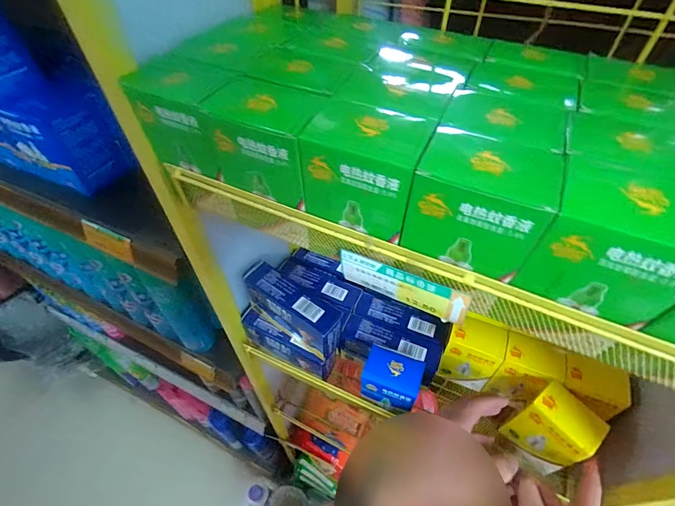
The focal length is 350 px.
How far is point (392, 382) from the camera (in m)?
0.407
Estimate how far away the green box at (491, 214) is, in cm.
19.6
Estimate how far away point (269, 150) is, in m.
0.213
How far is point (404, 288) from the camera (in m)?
0.236
